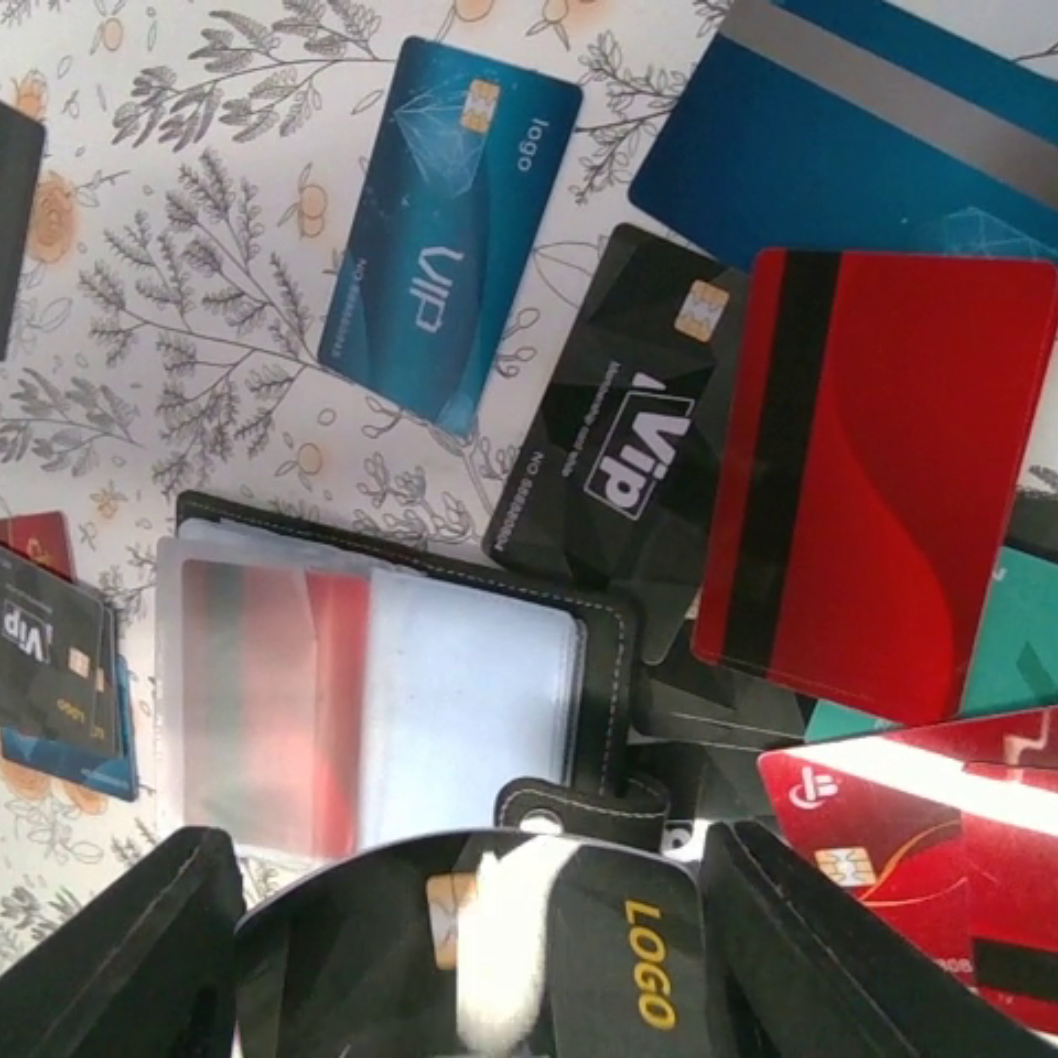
Prompt: Going to the red VIP card at x=895, y=342 after the large blue VIP card at x=481, y=115, would the gripper head right or left?
Response: right

Prompt: A tool is carried from the black VIP card at x=605, y=508 straight over to the red VIP card at x=895, y=342. Does it head right or left in the picture?
Response: right

Prompt: Suppose the gripper picks items starting from the bottom of the frame and working up. Which of the large blue VIP card at x=481, y=115 or the red VIP card at x=895, y=342 does it pick second?
Response: the large blue VIP card

